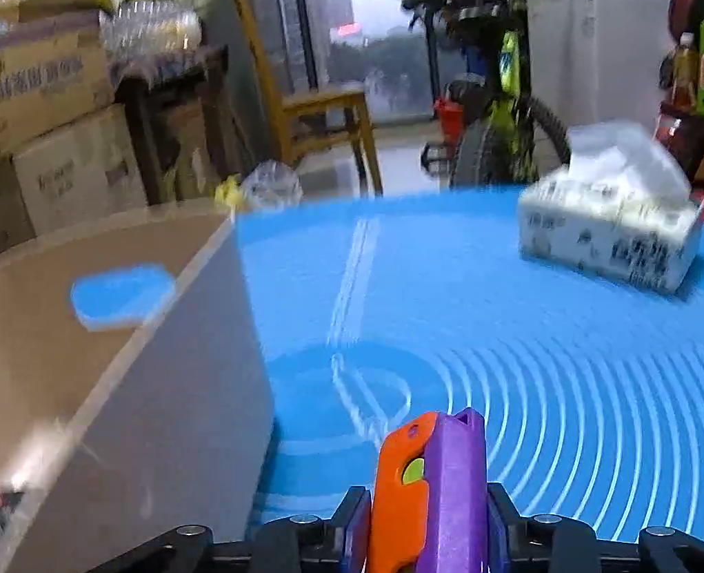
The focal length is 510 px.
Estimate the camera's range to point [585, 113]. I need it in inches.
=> About 51.6 inches.
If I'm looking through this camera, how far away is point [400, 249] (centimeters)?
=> Approximately 44.5 centimeters.
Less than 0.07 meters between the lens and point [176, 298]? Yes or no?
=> no
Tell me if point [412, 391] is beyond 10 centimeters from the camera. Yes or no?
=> yes
